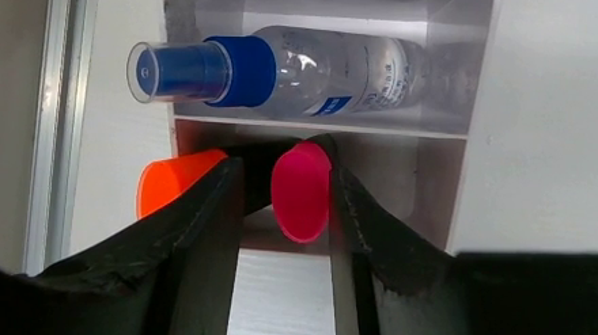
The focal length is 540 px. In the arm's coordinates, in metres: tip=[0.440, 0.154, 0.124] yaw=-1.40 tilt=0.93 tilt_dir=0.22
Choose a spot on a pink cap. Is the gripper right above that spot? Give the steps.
Pink cap: at (299, 175)
Where the gripper would land: (284, 174)
Gap right in the image ≈ 0.004 m
Gap up in the image ≈ -0.001 m
Image right, in the arm's axes = (cos(yaw), sin(yaw)) = (cos(-1.40), sin(-1.40)) = (0.170, -0.985)
Image up, in the arm's axes = (-sin(yaw), cos(yaw)) = (0.985, 0.170)
Move = gap right × image right + gap up × image up = 0.004 × (0.170, -0.985) + (-0.001) × (0.985, 0.170) = (0.000, -0.004) m
Target = tip + move = (0.440, 0.154) + (0.000, -0.004) = (0.440, 0.150) m
Distance to move = √(0.000² + (-0.004)²) = 0.004 m
Lined up (within 0.02 m)? 0.004 < 0.02, so yes
